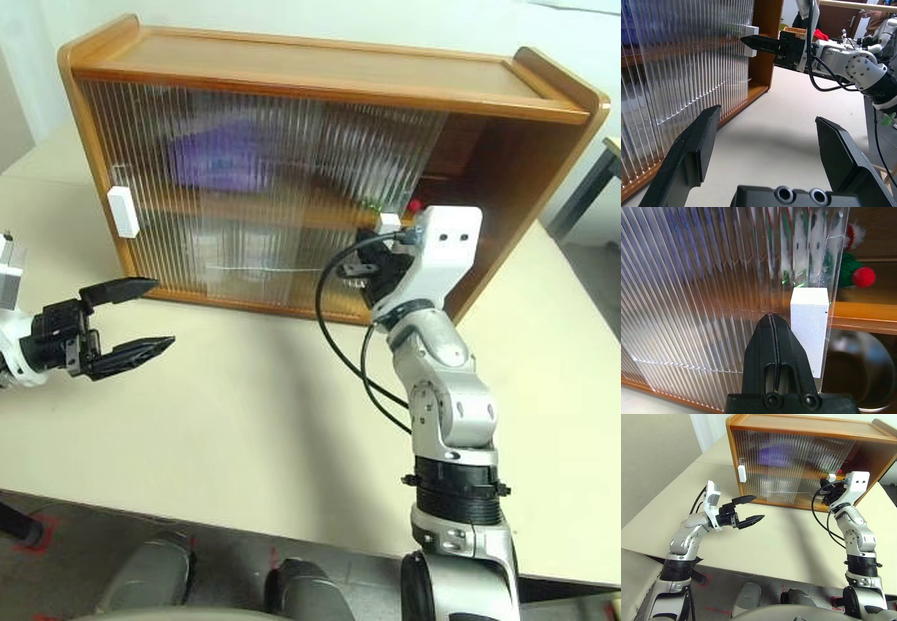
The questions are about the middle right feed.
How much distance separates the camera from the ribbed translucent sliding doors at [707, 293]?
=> Looks like 0.137 m.
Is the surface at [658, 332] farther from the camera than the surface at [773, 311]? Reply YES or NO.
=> YES.
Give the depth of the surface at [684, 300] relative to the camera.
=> About 0.149 m.
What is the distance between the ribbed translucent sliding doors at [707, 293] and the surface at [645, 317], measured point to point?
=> It's about 0.104 m.
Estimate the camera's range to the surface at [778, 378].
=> Roughly 0.074 m from the viewpoint.
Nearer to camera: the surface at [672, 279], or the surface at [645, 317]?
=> The surface at [672, 279] is closer.
